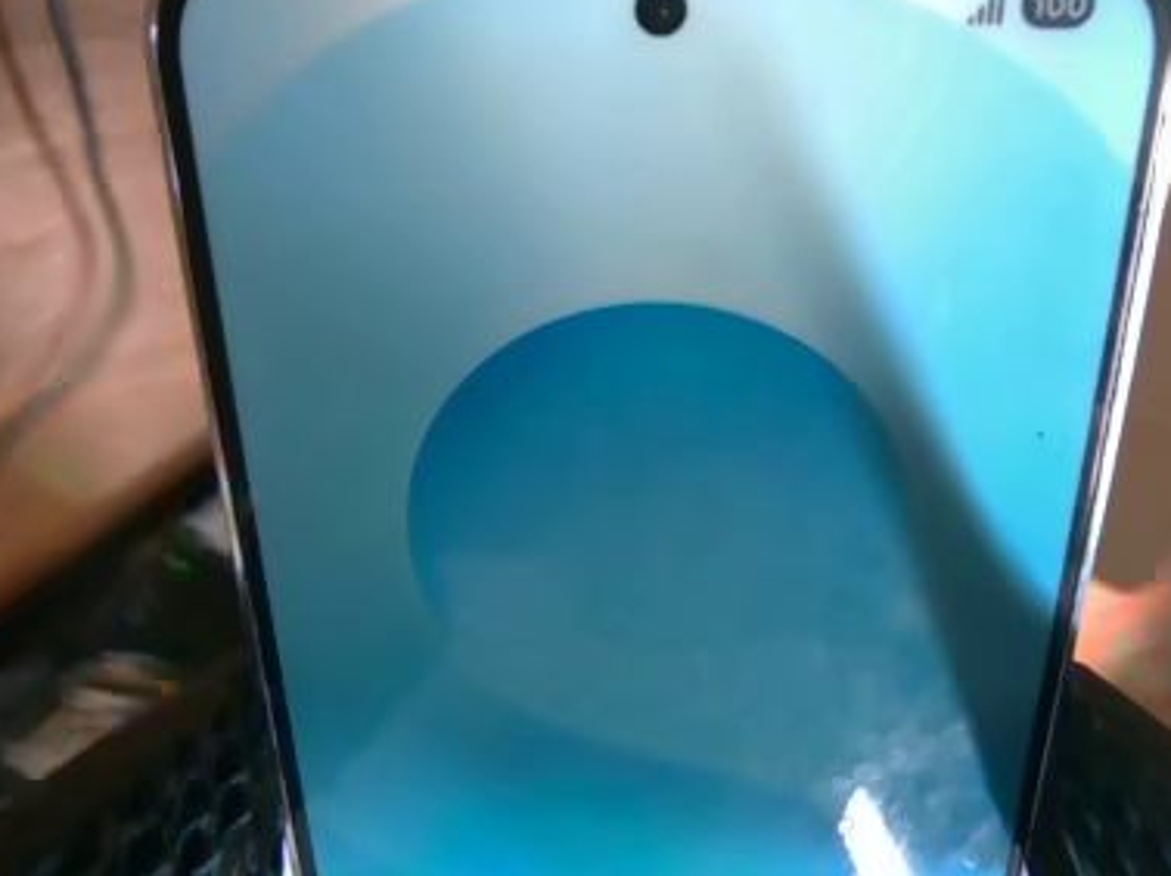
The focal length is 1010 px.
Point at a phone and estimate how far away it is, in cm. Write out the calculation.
Position in the image: (669, 200)
Edges: (212, 411), (1119, 411)
Size in pixels = 1119 - 212 = 907 px
True size ≈ 7.1 cm
Distance = focal length * true size / size in pixels = 1010 * 7.1 / 907 = 7.9 cm
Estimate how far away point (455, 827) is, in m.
0.092
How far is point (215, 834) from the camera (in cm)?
8.1
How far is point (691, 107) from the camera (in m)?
0.070
